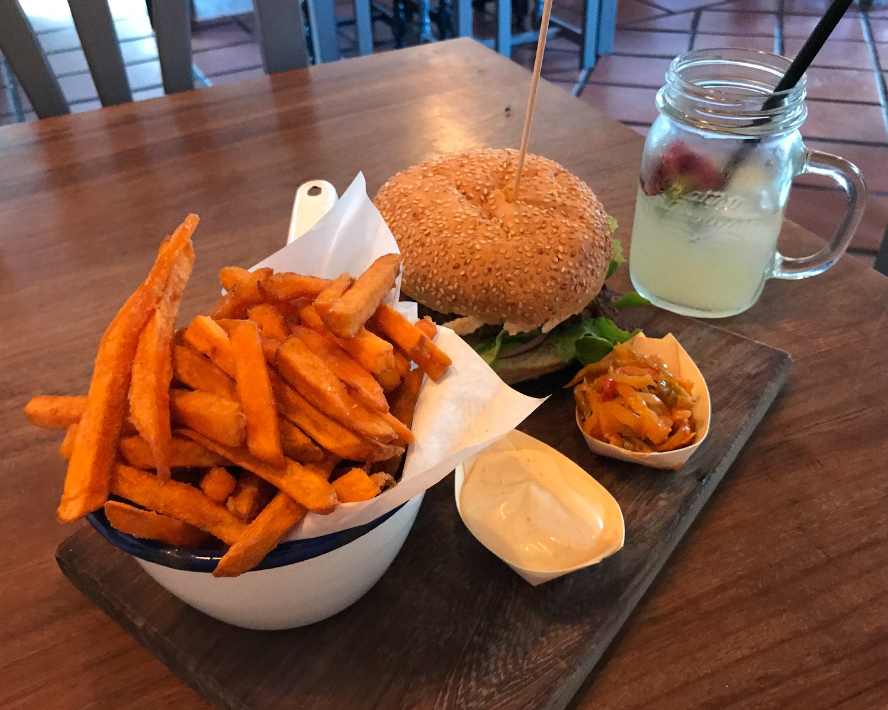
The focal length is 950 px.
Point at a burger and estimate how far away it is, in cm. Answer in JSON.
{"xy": [508, 259], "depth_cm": 44.8}
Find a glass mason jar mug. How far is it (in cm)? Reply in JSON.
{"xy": [727, 184], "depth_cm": 46.9}
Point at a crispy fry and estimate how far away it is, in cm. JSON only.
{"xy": [115, 388], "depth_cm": 30.0}
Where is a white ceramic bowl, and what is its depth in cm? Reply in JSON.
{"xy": [282, 581], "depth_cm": 31.1}
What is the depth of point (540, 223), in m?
0.46
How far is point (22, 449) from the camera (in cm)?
42.1
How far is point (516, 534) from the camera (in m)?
0.37
